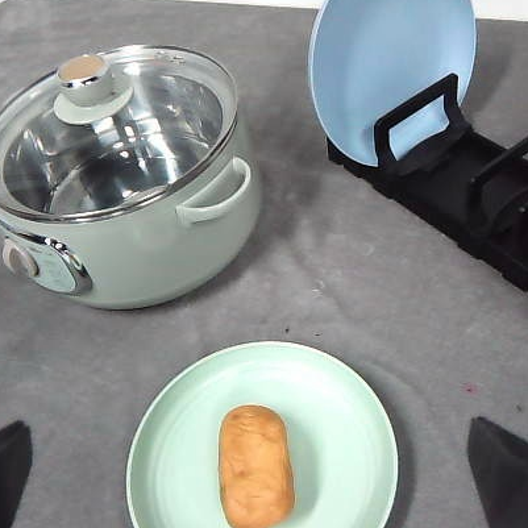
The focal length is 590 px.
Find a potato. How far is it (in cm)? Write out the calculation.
Pixel: (254, 462)
Endpoints: (219, 472), (290, 464)
Span in pixels = sqrt((290 - 219)^2 + (472 - 464)^2) = 71 px
Actual span ≈ 4.9 cm
Depth = focal length * actual span / span in pixels = 590 * 4.9 / 71 = 40.7 cm
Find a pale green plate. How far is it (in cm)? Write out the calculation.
Pixel: (341, 443)
Endpoints: (128, 474), (396, 474)
Span in pixels = 396 - 128 = 268 px
Actual span ≈ 19.9 cm
Depth = focal length * actual span / span in pixels = 590 * 19.9 / 268 = 43.8 cm
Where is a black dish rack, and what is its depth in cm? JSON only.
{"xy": [479, 178], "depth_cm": 51.0}
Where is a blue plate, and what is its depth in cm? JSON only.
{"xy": [386, 37], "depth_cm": 59.2}
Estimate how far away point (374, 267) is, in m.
0.563
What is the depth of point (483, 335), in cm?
49.9
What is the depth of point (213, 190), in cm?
49.7
